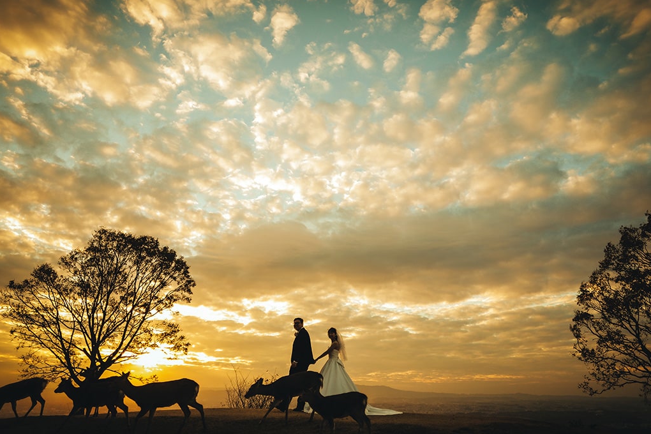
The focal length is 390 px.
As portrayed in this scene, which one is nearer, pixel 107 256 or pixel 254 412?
pixel 254 412

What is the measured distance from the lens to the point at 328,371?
1642cm

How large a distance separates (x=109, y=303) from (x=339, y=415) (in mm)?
18885

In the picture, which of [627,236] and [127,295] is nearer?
[627,236]

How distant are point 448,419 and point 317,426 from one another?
567cm

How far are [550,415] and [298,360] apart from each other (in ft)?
153

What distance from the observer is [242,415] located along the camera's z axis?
51.5 feet

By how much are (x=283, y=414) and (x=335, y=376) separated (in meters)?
2.57

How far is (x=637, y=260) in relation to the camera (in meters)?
20.2

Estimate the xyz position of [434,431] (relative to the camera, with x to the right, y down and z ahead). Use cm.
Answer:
(338, 665, 1185)

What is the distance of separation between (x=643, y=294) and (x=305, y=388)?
59.1ft

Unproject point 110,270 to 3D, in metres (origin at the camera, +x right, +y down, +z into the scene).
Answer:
(-13.74, 3.48, 24.89)

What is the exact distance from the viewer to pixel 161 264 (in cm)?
2630

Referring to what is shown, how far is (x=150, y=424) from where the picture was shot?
13.1 metres

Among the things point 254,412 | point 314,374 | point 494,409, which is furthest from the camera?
point 494,409

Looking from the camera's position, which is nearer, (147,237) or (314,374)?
(314,374)

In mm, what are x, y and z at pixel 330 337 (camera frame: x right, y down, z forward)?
(229, 5149, 16443)

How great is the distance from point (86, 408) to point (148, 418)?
252 cm

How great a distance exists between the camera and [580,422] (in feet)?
48.6

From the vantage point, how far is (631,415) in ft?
165

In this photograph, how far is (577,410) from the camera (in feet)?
207

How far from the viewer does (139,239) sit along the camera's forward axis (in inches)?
1022

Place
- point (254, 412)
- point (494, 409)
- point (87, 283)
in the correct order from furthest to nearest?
1. point (494, 409)
2. point (87, 283)
3. point (254, 412)
